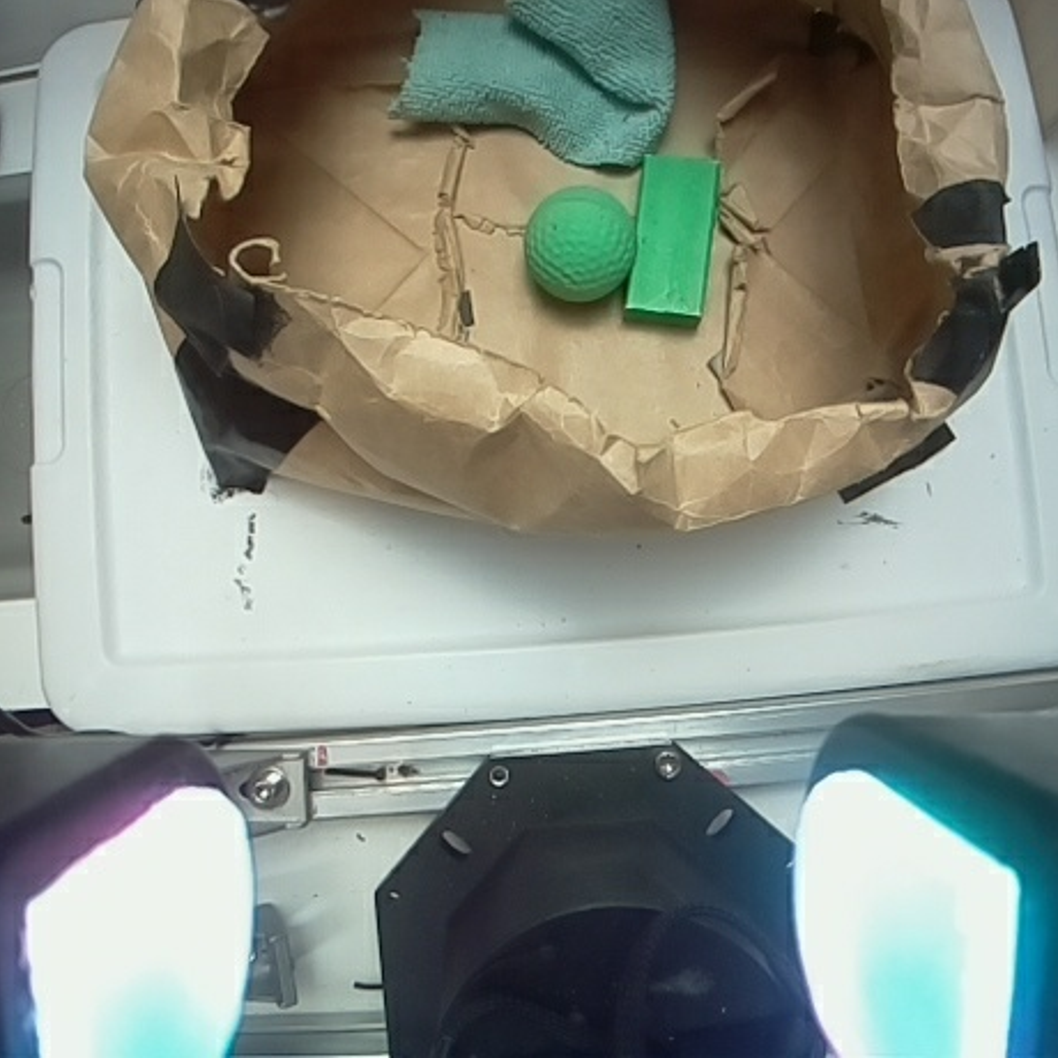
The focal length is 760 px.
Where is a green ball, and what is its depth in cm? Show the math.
Pixel: (578, 244)
Endpoints: (579, 187), (579, 302)
Span in pixels = 302 − 187 = 115 px
Actual span ≈ 4.0 cm
Depth = focal length × actual span / span in pixels = 760 × 4.0 / 115 = 26.4 cm
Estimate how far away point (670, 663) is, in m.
0.282
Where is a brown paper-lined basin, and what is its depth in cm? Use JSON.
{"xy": [555, 470], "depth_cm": 18.1}
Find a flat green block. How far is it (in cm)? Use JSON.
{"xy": [672, 235], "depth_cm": 27.3}
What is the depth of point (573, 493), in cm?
18.5
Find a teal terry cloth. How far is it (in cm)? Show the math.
Pixel: (564, 60)
Endpoints: (428, 11), (675, 78)
Span in pixels = √((675 − 428)² + (78 − 11)²) = 256 px
Actual span ≈ 9.4 cm
Depth = focal length × actual span / span in pixels = 760 × 9.4 / 256 = 27.9 cm
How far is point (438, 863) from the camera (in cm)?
26.0
